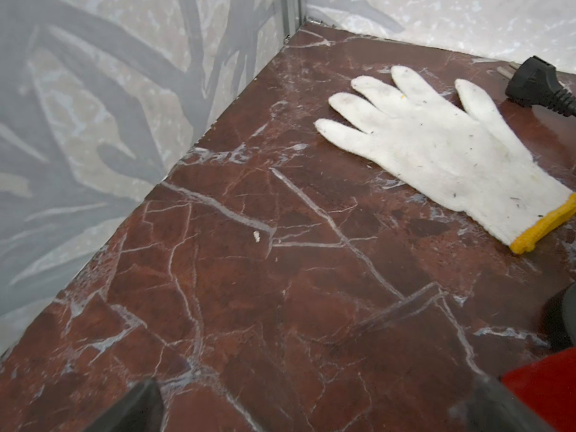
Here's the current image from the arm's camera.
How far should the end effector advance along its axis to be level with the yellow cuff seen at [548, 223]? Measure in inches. 4.8
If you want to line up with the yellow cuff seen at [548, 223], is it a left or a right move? right
